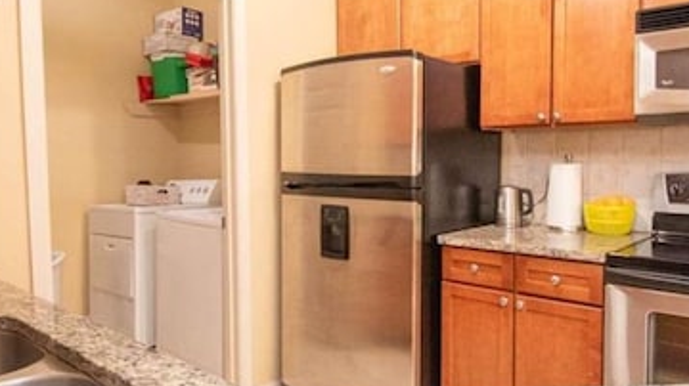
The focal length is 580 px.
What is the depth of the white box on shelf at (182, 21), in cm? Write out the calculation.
Opposite edges: (154, 17), (204, 25)
True size ~ 29.7 cm
Apparent size = sqrt((204 - 154)**2 + (25 - 17)**2) = 51 px
Depth = focal length * true size / apparent size = 580 * 29.7 / 51 = 337.8 cm
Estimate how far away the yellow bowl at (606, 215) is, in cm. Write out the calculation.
Opposite edges: (583, 214), (636, 214)
True size ~ 22.4 cm
Apparent size = 636 - 583 = 53 px
Depth = focal length * true size / apparent size = 580 * 22.4 / 53 = 245.1 cm
